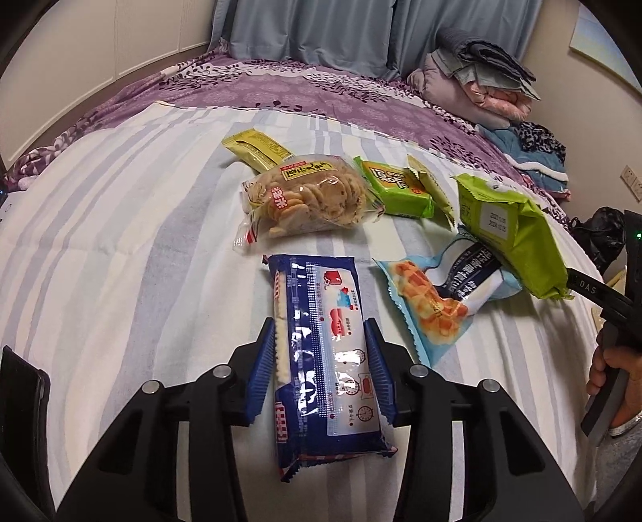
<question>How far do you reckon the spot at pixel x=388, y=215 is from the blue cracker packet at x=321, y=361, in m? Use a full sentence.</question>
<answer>distance from the spot at pixel x=388, y=215 to the blue cracker packet at x=321, y=361 is roughly 0.155 m</answer>
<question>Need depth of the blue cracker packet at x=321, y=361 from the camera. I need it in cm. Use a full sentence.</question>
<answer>Along the camera's viewing axis, the blue cracker packet at x=321, y=361 is 10.3 cm out.</answer>
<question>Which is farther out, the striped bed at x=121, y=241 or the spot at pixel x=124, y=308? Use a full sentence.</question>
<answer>When the striped bed at x=121, y=241 and the spot at pixel x=124, y=308 are compared by camera distance, the farther is the striped bed at x=121, y=241.</answer>
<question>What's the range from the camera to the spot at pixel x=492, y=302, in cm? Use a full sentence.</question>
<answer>Seen from the camera, the spot at pixel x=492, y=302 lies at a depth of 17.6 cm.</answer>
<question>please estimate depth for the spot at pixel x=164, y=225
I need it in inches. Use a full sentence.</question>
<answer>The spot at pixel x=164, y=225 is at a depth of 6.2 in.</answer>
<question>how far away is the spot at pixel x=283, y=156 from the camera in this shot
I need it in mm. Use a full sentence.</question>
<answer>The camera is separated from the spot at pixel x=283, y=156 by 232 mm.</answer>
